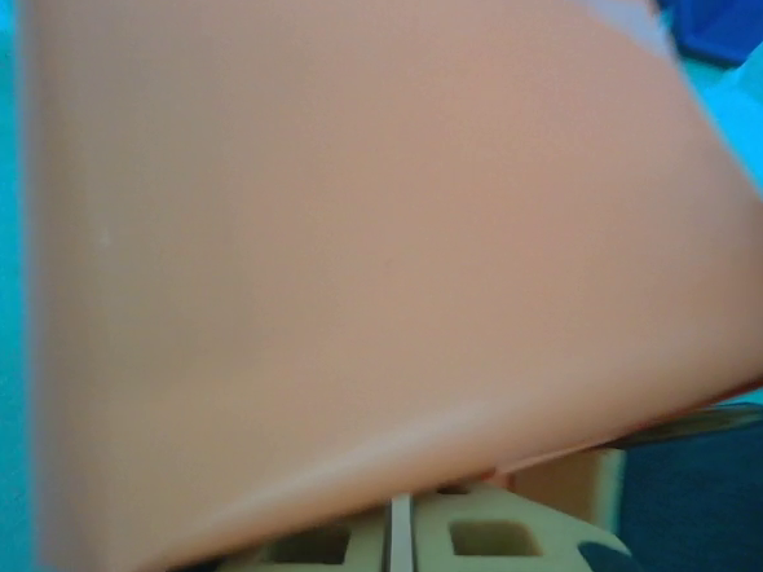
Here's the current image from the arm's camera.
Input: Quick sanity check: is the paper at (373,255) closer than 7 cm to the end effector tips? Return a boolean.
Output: True
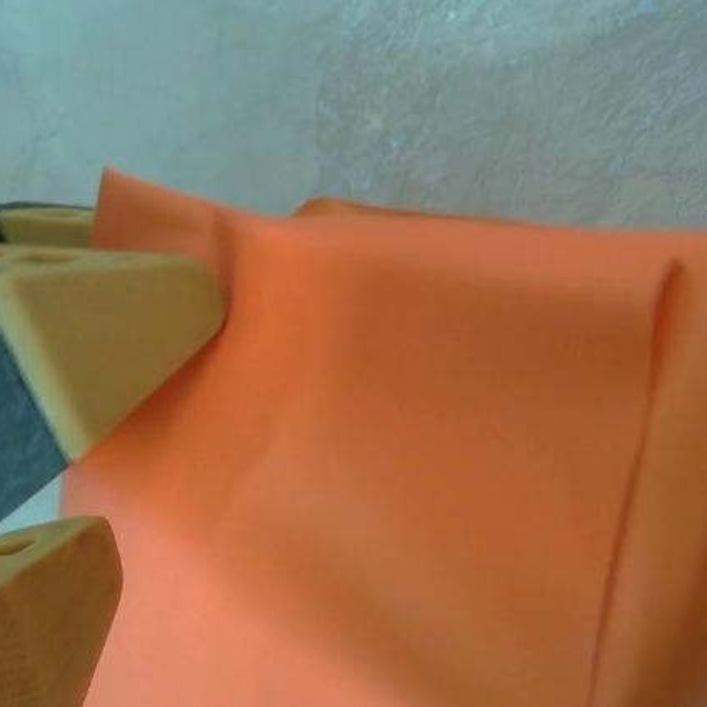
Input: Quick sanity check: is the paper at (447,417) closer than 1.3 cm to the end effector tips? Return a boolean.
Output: False
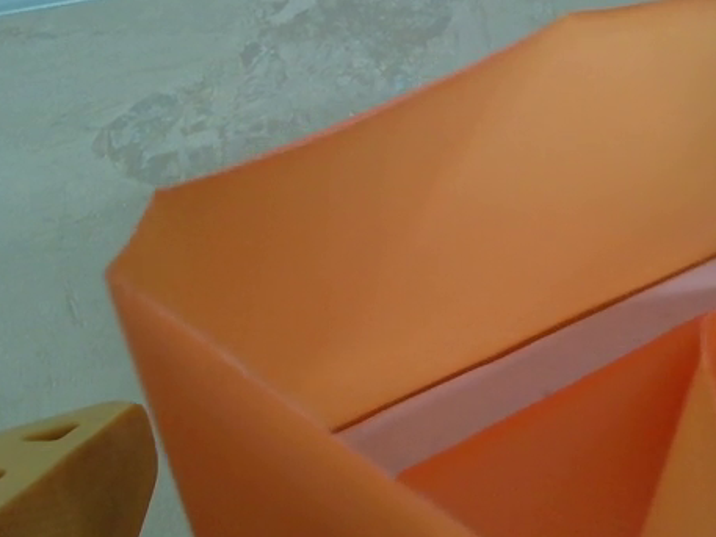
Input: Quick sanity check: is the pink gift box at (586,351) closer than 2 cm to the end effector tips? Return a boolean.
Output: False
